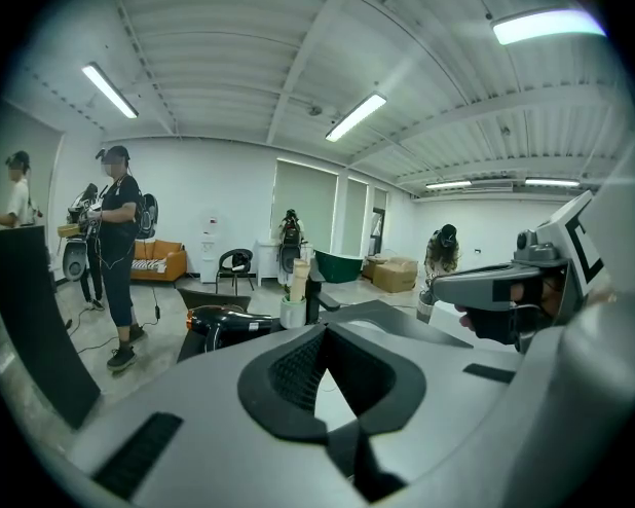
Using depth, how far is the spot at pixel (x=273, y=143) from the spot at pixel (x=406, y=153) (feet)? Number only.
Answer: 8.5
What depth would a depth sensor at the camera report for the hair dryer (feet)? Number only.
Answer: 1.2
